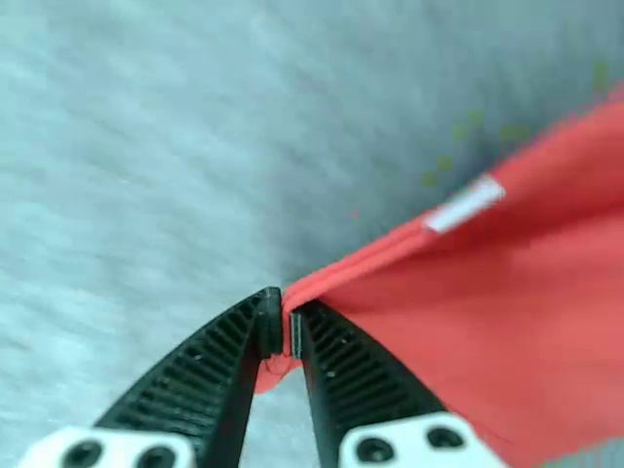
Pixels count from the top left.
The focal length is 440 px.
Comparing the surface at x=384, y=227 and the surface at x=282, y=453, the more distant object is the surface at x=282, y=453.
The surface at x=257, y=231 is at a depth of 12.8 cm.
Relative to the camera, the surface at x=19, y=302 sits at a depth of 13.9 cm.
